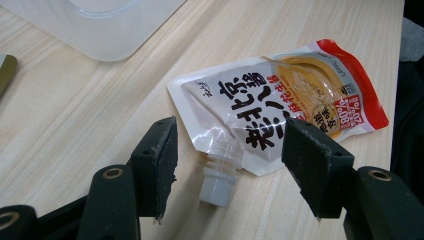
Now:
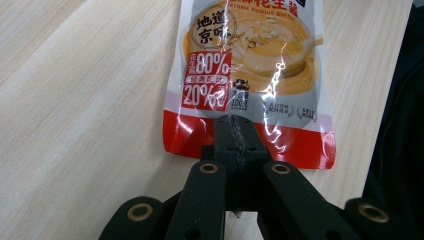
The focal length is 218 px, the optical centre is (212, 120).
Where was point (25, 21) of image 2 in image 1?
[125, 92]
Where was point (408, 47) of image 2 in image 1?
[399, 98]
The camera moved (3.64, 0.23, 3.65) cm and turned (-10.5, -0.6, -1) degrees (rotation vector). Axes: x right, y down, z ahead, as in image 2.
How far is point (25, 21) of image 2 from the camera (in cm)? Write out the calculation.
Match in image 1: (125, 92)
Lens distortion: small
With the camera's turn undone = (125, 92) rotated by (10.5, 0.6, 1) degrees = (125, 49)
Shift in x = 125 − 25 = 100 px
Pixels from centre = 125 − 212 = -87 px
Depth = (focal length × move right − pixels from centre × move ahead) / shift = (218 × 3.64 − (-87) × 3.65) / 100 = (793.52 − (-317.55)) / 100 = 1111.07 / 100 = 11.1 cm
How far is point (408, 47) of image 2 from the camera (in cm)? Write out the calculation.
Match in image 1: (399, 98)
Lens distortion: small
With the camera's turn undone = (399, 98) rotated by (10.5, 0.6, 1) degrees = (410, 60)
Shift in y = 60 − 47 = 13 px
Pixels from centre = 60 − 120 = -60 px
Depth = (focal length × move down − pixels from centre × move ahead) / shift = (218 × 0.23 − (-60) × 3.65) / 13 = (50.14 − (-219)) / 13 = 269.14 / 13 = 20.7 cm
